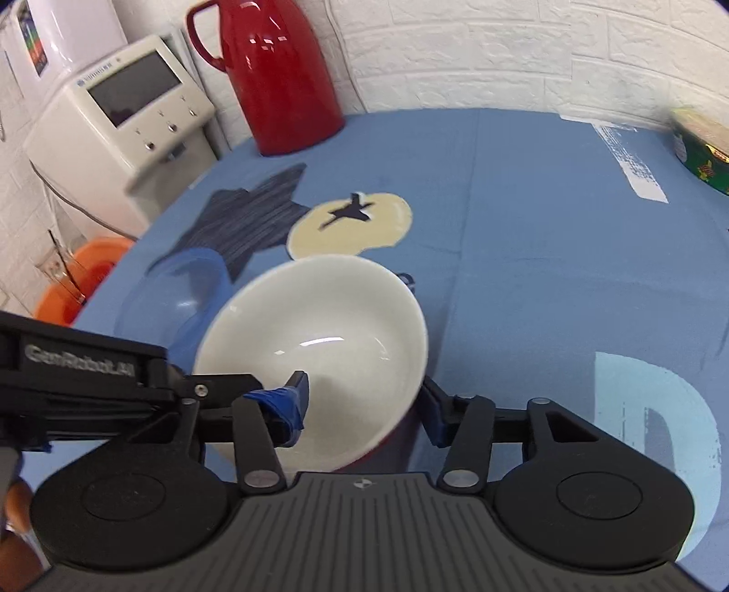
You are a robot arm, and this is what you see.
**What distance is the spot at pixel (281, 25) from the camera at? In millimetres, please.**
321 millimetres

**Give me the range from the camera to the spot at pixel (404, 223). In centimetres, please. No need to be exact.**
27 centimetres

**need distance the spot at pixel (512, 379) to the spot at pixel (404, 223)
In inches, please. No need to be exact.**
6 inches

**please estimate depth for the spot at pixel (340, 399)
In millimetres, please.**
151 millimetres

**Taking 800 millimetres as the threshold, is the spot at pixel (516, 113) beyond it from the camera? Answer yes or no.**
no

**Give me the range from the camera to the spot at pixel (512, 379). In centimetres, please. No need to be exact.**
16 centimetres

